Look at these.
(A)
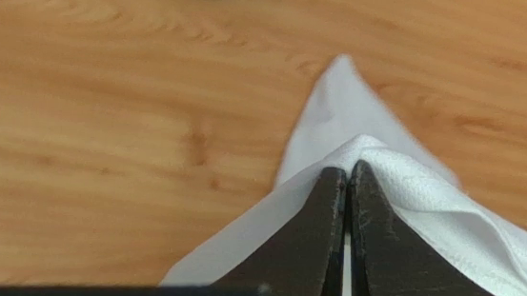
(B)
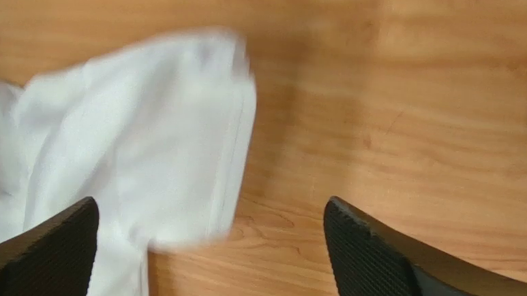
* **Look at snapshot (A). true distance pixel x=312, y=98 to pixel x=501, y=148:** 18.9 cm
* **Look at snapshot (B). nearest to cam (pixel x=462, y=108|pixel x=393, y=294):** pixel x=393, y=294
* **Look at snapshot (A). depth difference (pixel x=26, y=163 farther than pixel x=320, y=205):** 32.0 cm
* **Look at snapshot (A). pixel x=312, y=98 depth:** 51.3 cm
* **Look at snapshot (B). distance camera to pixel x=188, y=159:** 31.1 cm
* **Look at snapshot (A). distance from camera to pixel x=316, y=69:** 52.6 cm
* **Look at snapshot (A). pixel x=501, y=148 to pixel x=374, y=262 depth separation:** 46.6 cm
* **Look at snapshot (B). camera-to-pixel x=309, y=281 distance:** 31.4 cm
